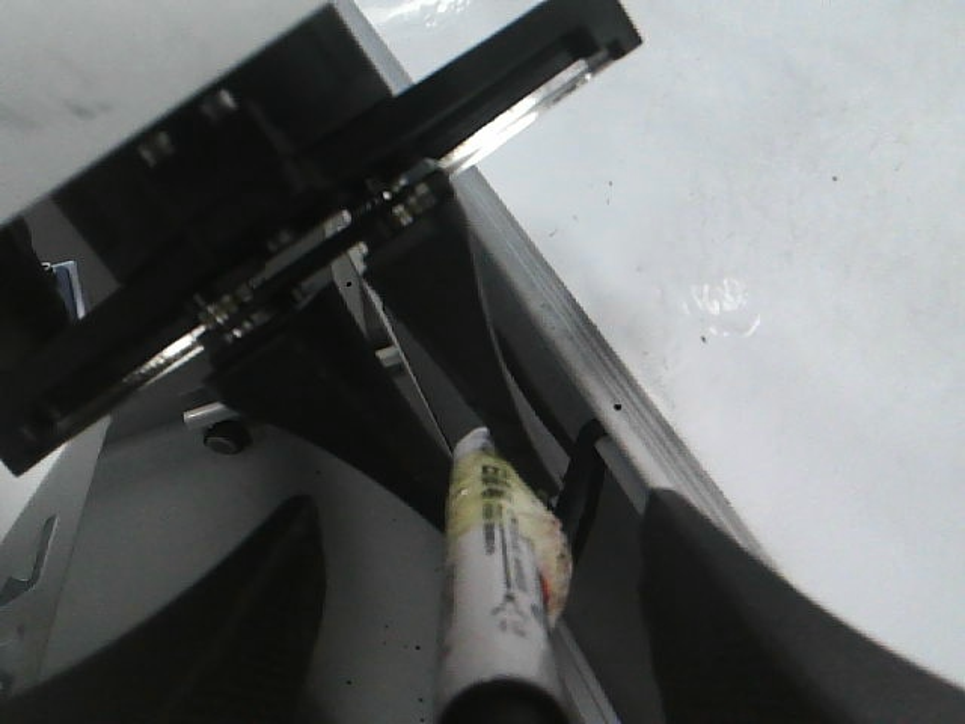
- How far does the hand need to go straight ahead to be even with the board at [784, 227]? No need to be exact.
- 15 centimetres
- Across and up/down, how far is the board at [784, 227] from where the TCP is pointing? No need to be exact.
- Right by 10 centimetres, up by 2 centimetres
